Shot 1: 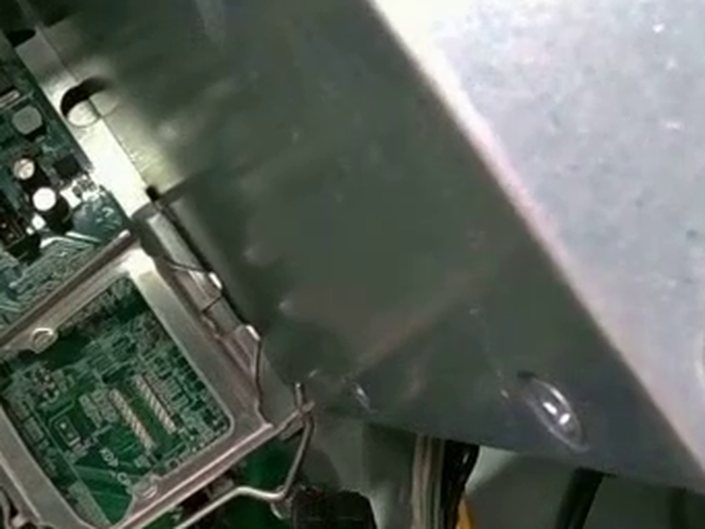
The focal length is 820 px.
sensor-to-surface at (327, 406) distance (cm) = 16
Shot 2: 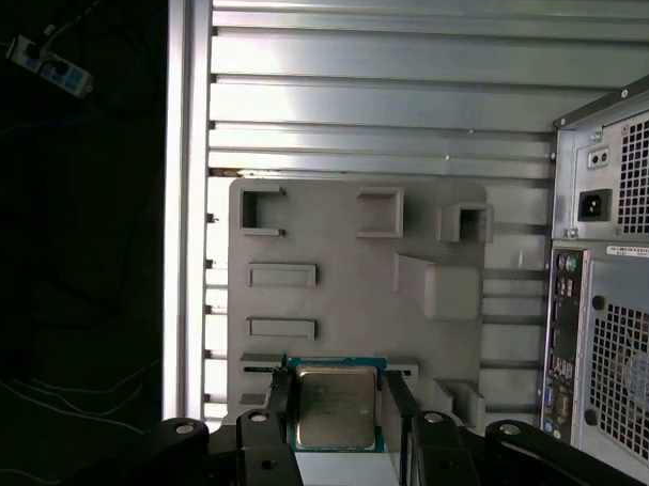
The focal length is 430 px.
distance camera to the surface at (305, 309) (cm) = 36
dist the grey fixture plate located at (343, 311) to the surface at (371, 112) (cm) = 17
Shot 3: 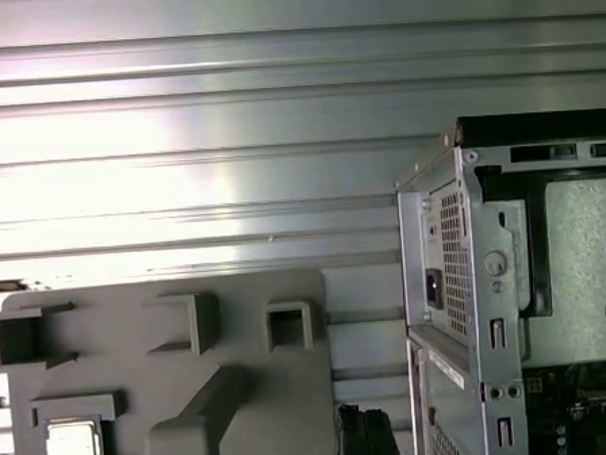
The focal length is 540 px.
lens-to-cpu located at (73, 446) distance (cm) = 35
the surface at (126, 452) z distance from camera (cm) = 36
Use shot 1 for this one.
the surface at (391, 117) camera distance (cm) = 5
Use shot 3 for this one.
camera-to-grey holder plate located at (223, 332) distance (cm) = 37
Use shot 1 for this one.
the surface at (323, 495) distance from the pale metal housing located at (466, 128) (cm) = 12
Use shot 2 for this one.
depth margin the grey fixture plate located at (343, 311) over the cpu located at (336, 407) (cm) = 20
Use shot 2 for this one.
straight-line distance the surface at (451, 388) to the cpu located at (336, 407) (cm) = 23
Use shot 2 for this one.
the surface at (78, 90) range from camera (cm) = 116
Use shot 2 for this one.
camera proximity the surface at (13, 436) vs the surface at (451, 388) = surface at (451, 388)
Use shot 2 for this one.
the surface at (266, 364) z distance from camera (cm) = 34
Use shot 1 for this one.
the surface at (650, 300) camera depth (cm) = 5
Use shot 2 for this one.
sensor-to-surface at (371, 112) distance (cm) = 36
